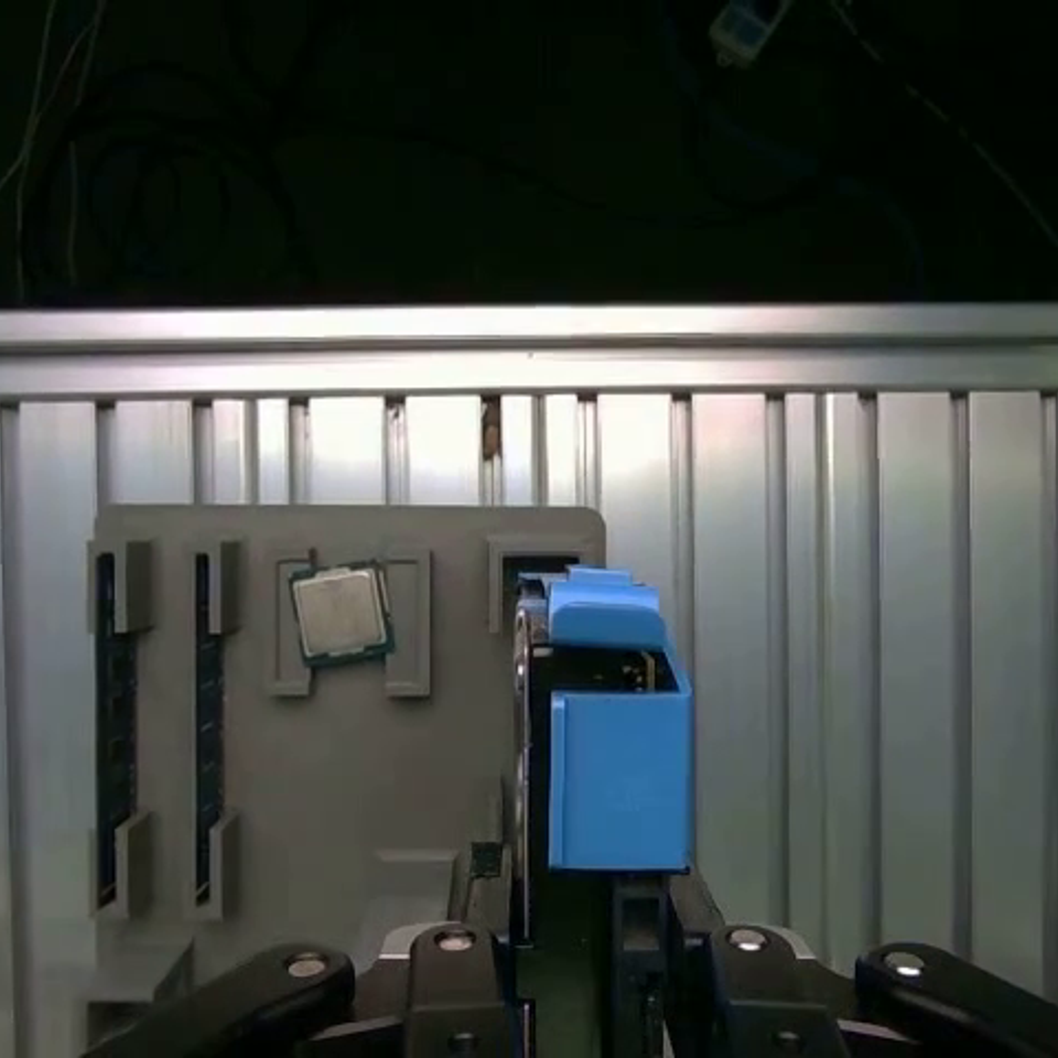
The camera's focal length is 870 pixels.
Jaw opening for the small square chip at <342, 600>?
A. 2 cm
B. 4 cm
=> B.
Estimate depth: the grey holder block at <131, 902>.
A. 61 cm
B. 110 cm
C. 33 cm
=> C.
